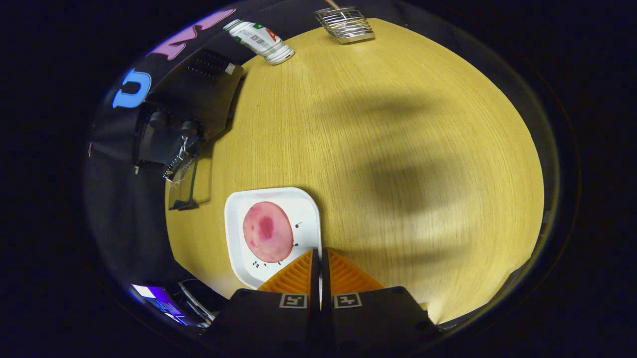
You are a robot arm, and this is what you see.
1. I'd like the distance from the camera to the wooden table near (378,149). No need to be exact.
0.14 m
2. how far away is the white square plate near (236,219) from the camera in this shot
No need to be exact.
0.21 m
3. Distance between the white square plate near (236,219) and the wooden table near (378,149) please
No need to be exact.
0.21 m
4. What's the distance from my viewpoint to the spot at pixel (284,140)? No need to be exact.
0.19 m
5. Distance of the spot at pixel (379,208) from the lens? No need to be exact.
0.14 m
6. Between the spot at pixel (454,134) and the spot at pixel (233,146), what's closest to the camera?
the spot at pixel (454,134)
